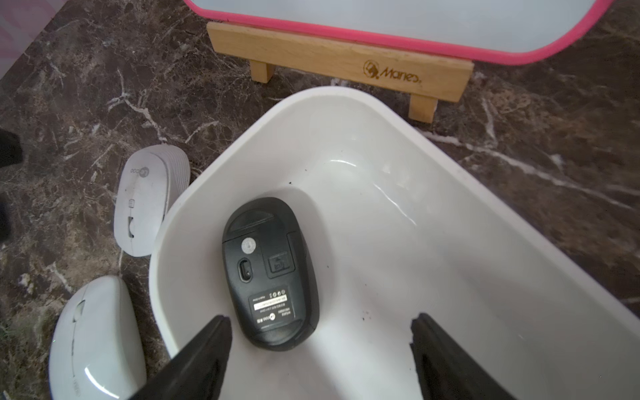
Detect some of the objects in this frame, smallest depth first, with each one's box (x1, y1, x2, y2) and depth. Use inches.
1. whiteboard with pink frame: [184, 0, 613, 65], 4.8 in
2. black computer mouse: [223, 197, 319, 351], 5.9 in
3. white computer mouse: [49, 276, 146, 400], 6.5 in
4. white plastic bin: [150, 87, 640, 400], 6.6 in
5. white computer mouse: [114, 144, 190, 257], 7.7 in

